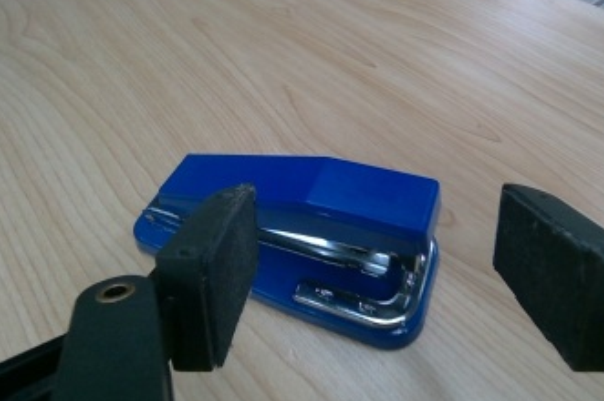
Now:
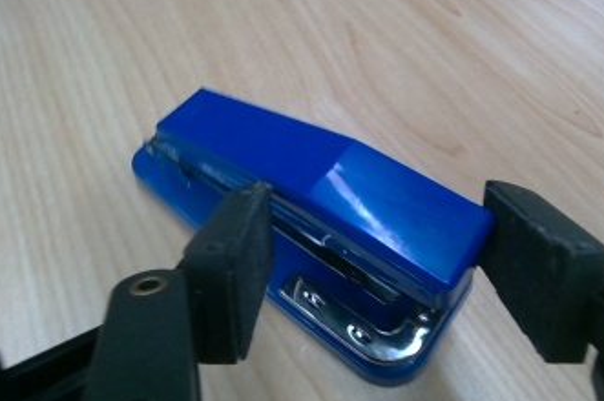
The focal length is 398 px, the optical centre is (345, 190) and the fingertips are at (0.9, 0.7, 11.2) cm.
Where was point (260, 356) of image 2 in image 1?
[255, 363]
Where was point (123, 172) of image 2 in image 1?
[109, 238]
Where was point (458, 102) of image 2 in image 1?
[385, 134]
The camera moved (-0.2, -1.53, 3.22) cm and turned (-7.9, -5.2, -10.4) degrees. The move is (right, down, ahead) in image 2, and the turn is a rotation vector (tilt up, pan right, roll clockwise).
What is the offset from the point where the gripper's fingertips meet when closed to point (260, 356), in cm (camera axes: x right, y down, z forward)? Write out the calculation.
Match in image 1: (255, 363)
Lens distortion: small
With the camera's turn undone = (255, 363) rotated by (7.9, 5.2, 10.4) degrees = (272, 284)
Parallax in y = 284 - 356 = -72 px
Pixels from centre = 284 - 190 = 94 px
Depth = (focal length * move down - pixels from centre * move ahead) / parallax = (398 * (-1.53) - 94 * 3.22) / (-72) = (-608.94 - 302.68) / (-72) = -911.62 / (-72) = 12.7 cm
Right of the camera = (x - centre x) * depth / focal length = (260 - 345) * 12.7 / 398 = -2.7 cm
Down from the camera = (y - centre y) * depth / focal length = (356 - 190) * 12.7 / 398 = 5.3 cm
From the fingertips = (right, down, depth) - fingertips = (-2.7, 5.3, 12.7) - (0.9, 0.7, 11.2) = (-3.6, 4.6, 1.5) cm
Between the fingers? no
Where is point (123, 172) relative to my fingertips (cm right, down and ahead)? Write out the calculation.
Match in image 1: (109, 238)
Lens distortion: small
With the camera's turn undone = (109, 238) rotated by (7.9, 5.2, 10.4) degrees = (156, 144)
Parallax in x = 156 - 123 = 33 px
Pixels from centre = 156 - 345 = -189 px
Depth = (focal length * move right - pixels from centre * move ahead) / parallax = (398 * (-0.2) - (-189) * 3.22) / 33 = (-79.6 - (-608.58)) / 33 = 528.98 / 33 = 16.0 cm
Right of the camera = (x - centre x) * depth / focal length = (123 - 345) * 16.0 / 398 = -8.9 cm
Down from the camera = (y - centre y) * depth / focal length = (172 - 190) * 16.0 / 398 = -0.7 cm
From the fingertips = (right, down, depth) - fingertips = (-8.9, -0.7, 16.0) - (0.9, 0.7, 11.2) = (-9.8, -1.4, 4.8) cm
Between the fingers? no
